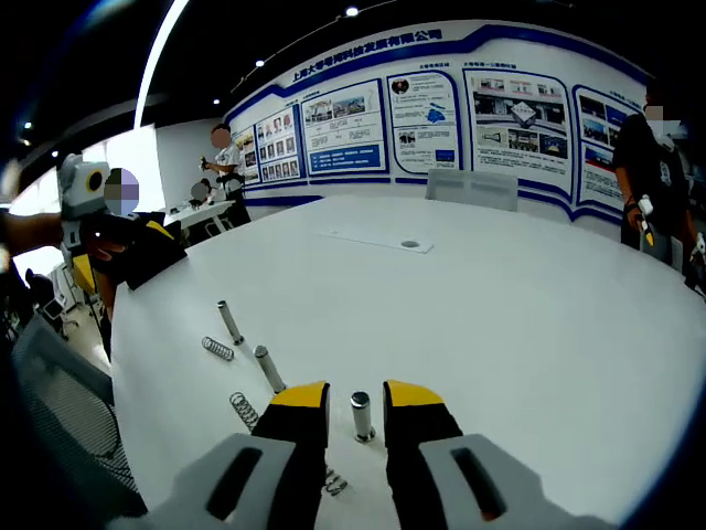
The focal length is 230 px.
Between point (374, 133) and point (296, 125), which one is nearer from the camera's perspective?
point (374, 133)

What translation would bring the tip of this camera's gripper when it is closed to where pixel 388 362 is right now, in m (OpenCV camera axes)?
(0.027, 0.027, 0.093)

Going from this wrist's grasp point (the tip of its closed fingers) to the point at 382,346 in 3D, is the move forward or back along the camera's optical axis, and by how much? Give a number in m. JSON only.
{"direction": "forward", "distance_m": 0.115}

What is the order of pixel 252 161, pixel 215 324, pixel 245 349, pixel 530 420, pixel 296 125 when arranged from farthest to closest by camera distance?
pixel 252 161 → pixel 296 125 → pixel 215 324 → pixel 245 349 → pixel 530 420

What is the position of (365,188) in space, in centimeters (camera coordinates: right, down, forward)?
(9.5, -95.5, 250.7)

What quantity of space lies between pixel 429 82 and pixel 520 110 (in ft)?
2.841

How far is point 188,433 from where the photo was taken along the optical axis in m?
0.133

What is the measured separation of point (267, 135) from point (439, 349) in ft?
12.685

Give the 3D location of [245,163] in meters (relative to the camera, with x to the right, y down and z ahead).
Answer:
(-2.079, -2.026, 3.632)

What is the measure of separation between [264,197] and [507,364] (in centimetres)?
418.8

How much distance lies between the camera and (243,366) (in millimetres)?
220

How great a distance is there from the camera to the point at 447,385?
0.604 feet

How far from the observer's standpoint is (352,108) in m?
2.098

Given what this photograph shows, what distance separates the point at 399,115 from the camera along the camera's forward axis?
187.1 centimetres

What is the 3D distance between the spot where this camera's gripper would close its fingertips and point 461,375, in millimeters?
121

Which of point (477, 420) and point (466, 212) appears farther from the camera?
point (466, 212)

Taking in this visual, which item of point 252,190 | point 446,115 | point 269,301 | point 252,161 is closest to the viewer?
point 269,301

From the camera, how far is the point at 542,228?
0.603m

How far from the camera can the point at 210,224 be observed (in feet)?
6.808

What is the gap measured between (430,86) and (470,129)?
1.842ft

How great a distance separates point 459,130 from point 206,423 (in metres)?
2.305

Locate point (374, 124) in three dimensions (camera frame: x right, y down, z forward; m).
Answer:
(0.179, -1.544, 2.060)

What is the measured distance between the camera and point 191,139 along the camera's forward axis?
314.8cm

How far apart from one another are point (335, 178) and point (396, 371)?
9.110 ft

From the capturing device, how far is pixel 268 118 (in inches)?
111.57

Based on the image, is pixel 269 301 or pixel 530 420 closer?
pixel 530 420

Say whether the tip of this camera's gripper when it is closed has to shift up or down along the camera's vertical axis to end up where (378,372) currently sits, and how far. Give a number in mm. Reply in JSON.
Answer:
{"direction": "down", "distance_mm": 34}
